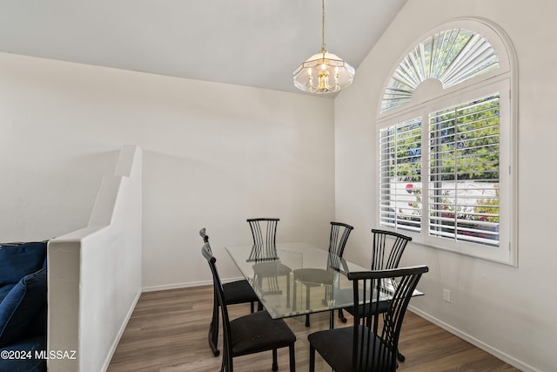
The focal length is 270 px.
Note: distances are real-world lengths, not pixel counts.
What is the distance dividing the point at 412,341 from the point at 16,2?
16.7ft

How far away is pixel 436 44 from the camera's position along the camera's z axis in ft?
9.44

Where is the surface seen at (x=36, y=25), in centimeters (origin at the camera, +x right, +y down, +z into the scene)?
(-266, -176, 295)

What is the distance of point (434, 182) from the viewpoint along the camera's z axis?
2.81 m

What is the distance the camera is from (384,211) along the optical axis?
354 centimetres

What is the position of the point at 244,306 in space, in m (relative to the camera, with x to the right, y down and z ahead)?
(-0.41, 1.46, 3.27)

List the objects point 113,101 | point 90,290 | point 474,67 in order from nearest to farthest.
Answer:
1. point 90,290
2. point 474,67
3. point 113,101

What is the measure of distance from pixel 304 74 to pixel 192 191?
95.7 inches

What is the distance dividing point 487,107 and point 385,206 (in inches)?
60.9

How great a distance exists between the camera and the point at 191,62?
3664 mm

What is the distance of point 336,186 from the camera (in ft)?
15.3

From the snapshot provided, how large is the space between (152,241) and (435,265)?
11.6ft

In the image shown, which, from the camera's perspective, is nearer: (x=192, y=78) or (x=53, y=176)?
(x=53, y=176)

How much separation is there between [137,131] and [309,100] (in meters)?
2.73

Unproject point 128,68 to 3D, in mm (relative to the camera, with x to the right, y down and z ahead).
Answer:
(-2036, -1593, 3639)

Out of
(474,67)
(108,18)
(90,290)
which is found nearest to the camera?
(90,290)

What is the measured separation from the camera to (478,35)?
247 cm

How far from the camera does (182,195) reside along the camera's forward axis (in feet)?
12.8

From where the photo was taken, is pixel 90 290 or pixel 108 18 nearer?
pixel 90 290

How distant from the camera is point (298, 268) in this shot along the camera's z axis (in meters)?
2.40

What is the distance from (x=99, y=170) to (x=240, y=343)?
3031 mm

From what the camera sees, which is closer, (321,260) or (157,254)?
(321,260)

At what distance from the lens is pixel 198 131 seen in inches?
157
